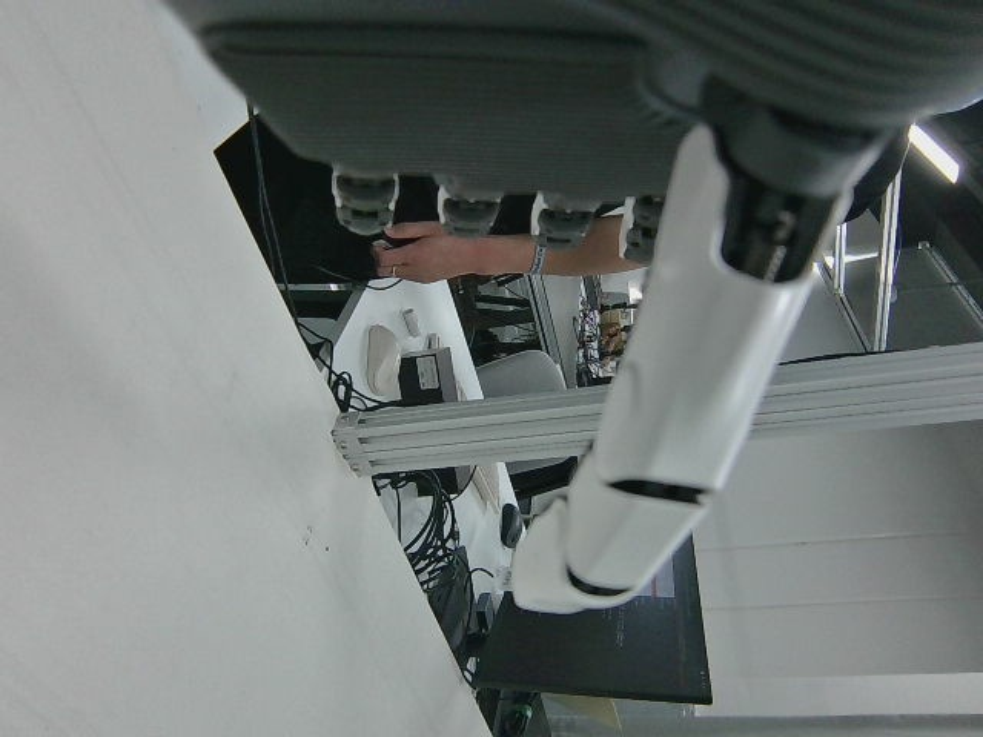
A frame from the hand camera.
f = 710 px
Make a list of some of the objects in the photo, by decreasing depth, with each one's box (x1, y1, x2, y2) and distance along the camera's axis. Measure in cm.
- white computer mouse: [366, 324, 401, 395]; 105.0 cm
- black computer monitor: [476, 539, 711, 705]; 103.7 cm

